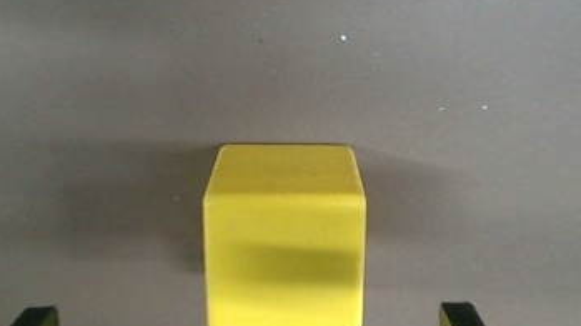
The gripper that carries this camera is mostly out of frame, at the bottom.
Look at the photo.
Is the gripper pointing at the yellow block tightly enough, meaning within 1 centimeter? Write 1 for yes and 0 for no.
0
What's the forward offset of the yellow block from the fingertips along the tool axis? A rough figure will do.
Approx. 4 centimeters.
